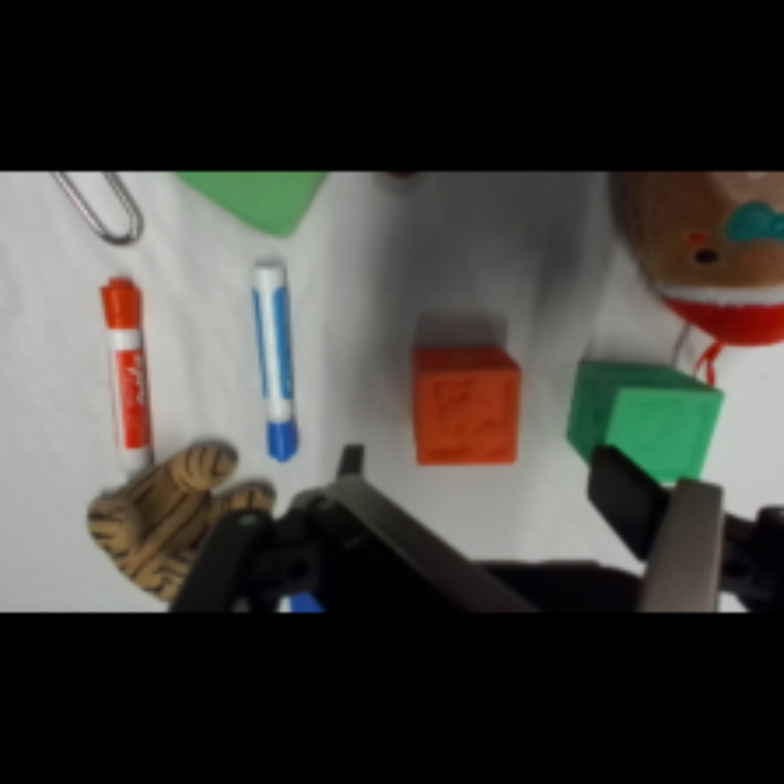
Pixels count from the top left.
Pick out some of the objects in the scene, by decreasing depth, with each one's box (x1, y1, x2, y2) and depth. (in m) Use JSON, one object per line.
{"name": "brown plush toy", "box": [88, 444, 273, 602], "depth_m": 0.257}
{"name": "red marker", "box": [102, 280, 150, 472], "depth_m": 0.250}
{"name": "blue marker", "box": [256, 259, 298, 462], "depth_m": 0.242}
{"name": "metal carabiner", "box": [49, 172, 144, 245], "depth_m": 0.241}
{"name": "light green object", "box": [567, 364, 724, 483], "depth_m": 0.233}
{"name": "orange block", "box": [413, 346, 522, 466], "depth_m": 0.231}
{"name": "light green object", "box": [178, 172, 326, 234], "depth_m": 0.224}
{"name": "brown plush toy", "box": [620, 172, 784, 346], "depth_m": 0.188}
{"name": "blue object", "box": [724, 203, 784, 242], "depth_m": 0.177}

